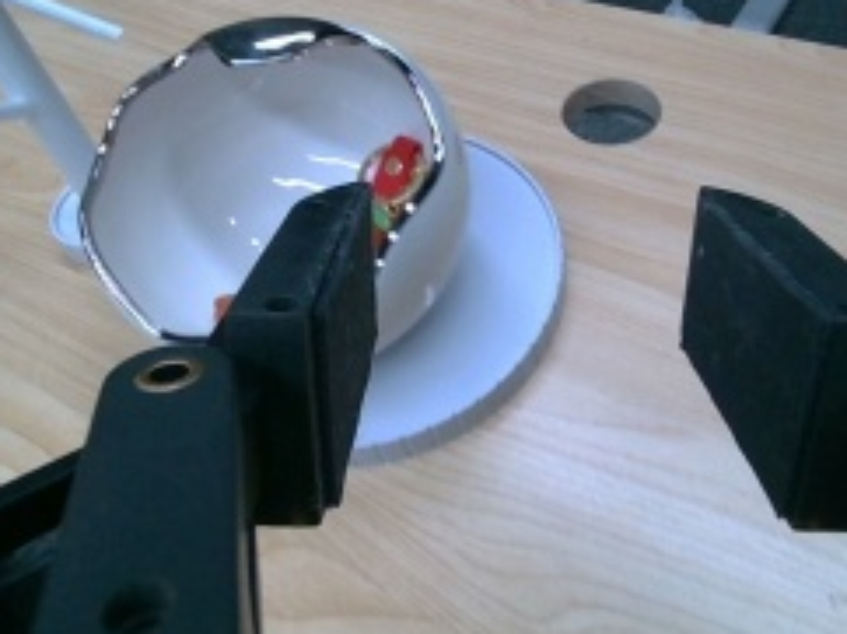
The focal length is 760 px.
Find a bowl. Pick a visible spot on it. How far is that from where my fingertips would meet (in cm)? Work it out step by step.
Where the fingertips would meet: at (531, 264), depth ≈ 11.2 cm
Bowl: at (288, 106), depth ≈ 32.0 cm
Forward = object depth - fingertip depth = 32.0 - 11.2 = 20.8 cm
Right of the fingertips ≈ -8.6 cm
Down from the fingertips ≈ -5.4 cm
Straight-line distance = sqrt(forward^2 + right^2 + down^2) = sqrt(20.8^2 + (-8.6)^2 + (-5.4)^2) = 23.1 cm
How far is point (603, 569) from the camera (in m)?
0.248
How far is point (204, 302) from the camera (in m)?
0.293
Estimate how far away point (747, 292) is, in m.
0.087
